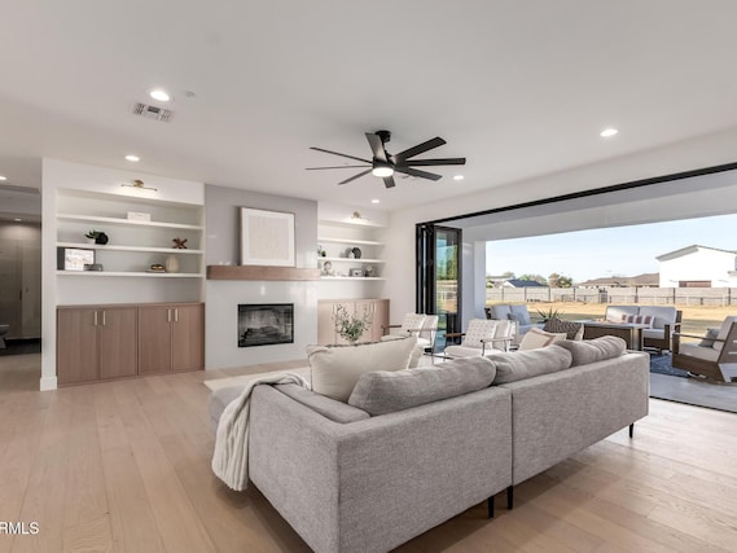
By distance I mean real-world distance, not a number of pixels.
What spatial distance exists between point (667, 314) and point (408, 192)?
14.9ft

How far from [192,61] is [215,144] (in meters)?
1.55

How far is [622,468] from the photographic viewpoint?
262cm

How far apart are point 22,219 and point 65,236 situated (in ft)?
11.1

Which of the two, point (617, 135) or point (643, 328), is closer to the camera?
point (617, 135)

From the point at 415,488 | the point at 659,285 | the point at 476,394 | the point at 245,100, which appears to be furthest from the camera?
the point at 659,285

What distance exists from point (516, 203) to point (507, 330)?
72.9 inches

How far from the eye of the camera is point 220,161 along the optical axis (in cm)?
461

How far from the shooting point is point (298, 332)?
21.2 ft

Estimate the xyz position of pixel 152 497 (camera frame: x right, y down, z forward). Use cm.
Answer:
(-121, 124, 219)

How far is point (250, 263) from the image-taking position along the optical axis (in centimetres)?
588

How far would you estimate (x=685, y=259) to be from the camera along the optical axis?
568 centimetres

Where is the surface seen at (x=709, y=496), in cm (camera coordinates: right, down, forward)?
(192, 124, 227)

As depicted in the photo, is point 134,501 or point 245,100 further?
point 245,100

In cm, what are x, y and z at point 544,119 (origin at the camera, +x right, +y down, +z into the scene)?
(155, -138, 353)

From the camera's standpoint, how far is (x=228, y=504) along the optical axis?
2.15m

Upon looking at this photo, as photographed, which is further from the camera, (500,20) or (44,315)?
(44,315)

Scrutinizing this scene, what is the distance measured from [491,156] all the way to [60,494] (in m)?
4.67

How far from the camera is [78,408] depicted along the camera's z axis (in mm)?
3764

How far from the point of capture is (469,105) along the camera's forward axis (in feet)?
10.7

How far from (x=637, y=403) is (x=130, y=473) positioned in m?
3.62

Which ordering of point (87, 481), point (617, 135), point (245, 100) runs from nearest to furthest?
1. point (87, 481)
2. point (245, 100)
3. point (617, 135)

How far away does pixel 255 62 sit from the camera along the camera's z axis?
260cm
